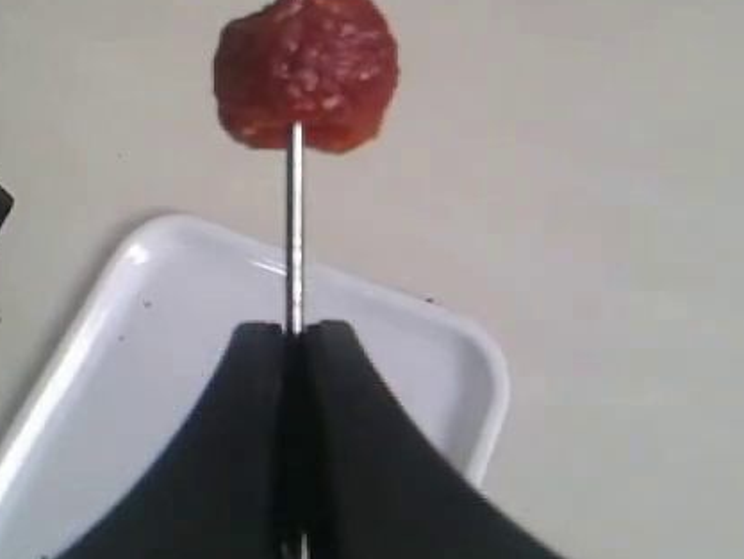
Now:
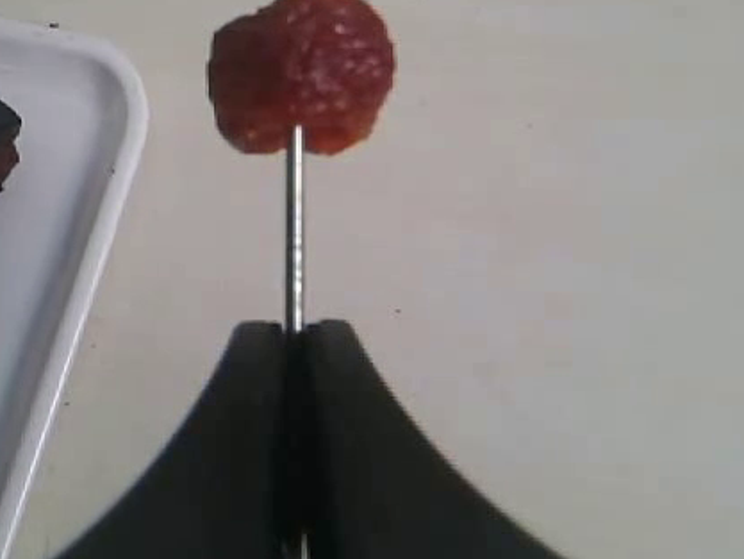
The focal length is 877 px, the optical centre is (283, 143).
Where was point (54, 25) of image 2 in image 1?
[430, 298]
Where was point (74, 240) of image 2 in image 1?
hidden
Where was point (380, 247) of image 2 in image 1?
[717, 551]
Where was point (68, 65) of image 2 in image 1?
[442, 334]
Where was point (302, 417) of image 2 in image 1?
on the gripper
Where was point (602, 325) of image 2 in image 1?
out of view
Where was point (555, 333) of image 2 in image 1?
out of view
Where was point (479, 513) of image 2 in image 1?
on the gripper
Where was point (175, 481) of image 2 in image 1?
on the gripper
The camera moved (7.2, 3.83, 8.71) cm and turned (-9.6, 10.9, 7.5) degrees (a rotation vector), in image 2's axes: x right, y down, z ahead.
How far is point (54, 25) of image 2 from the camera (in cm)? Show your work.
Same point in image 1: (430, 298)
Lens distortion: small
Corrected for the turn = (430, 298) rotated by (9.6, -10.9, -7.5) degrees = (270, 139)
Shift in x = 270 - 54 = 216 px
Pixels from centre = 270 - 283 = -13 px
Depth = (focal length × move right - pixels from centre × move ahead) / shift = (877 × 7.2 - (-13) × 8.71) / 216 = (6314.4 - (-113.23)) / 216 = 6427.63 / 216 = 29.8 cm
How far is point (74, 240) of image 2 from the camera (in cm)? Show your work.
Same point in image 1: hidden, so can't triangulate
Depth ≈ 27.6 cm
